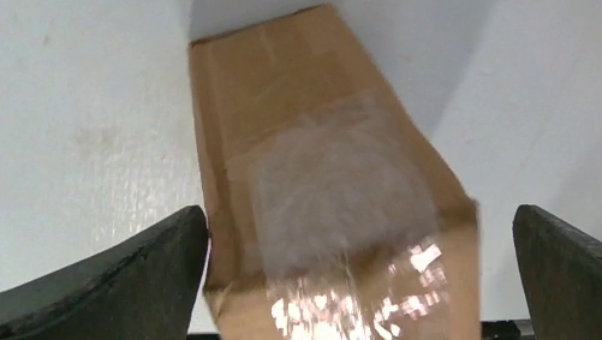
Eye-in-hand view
1. How much distance separates the camera from pixel column 224, row 255?
1) 6 inches
2) 11 inches
1)
2. How far does pixel column 162, row 102 lie from the point of view of this shot?
1) 17 inches
2) 11 inches
2)
3. Camera-to-pixel column 379, row 242 range (inches)? Roughly is fine.
6 inches
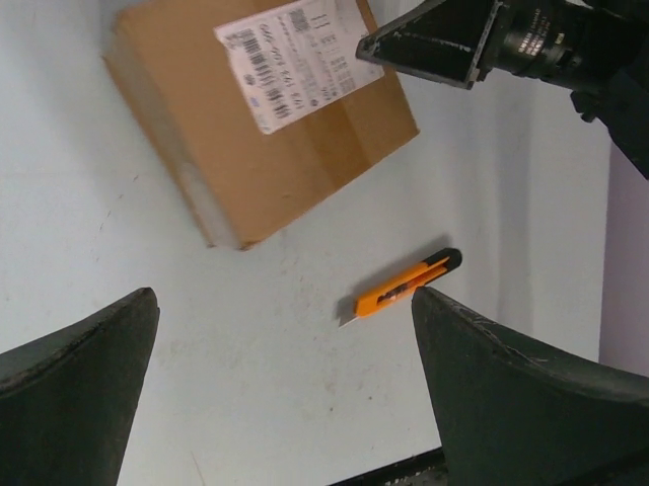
4. How much distance separates the camera from pixel column 188, row 306?
1) 9 inches
2) 14 inches
2)
5. How far does pixel column 71, row 45 lie from the point of view of this shot?
1) 6 inches
2) 12 inches
2)
6. Camera-to-pixel column 13, row 450 range?
1) 3 inches
2) 2 inches
1)
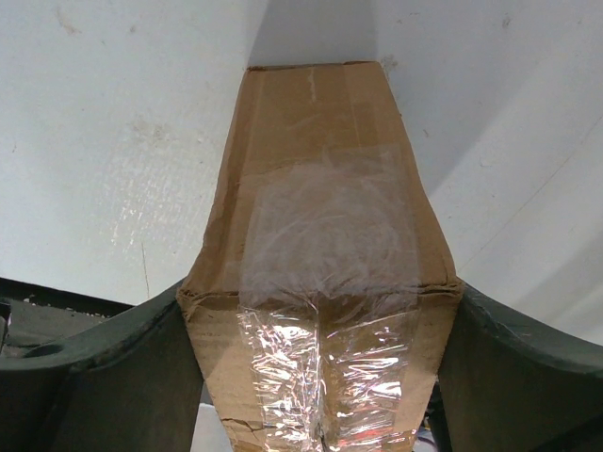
7. How much distance separates the camera from pixel column 317, row 297?
1) 39 inches
2) 19 inches
3) 9 inches
4) 4 inches
4)
8. How far does pixel column 154, row 407 lie from the point of view of this shot?
1) 1 inch
2) 7 inches
3) 2 inches
4) 4 inches
4)
9. Camera-to-pixel column 65, row 225 range?
1) 23 inches
2) 6 inches
3) 11 inches
4) 3 inches
3)
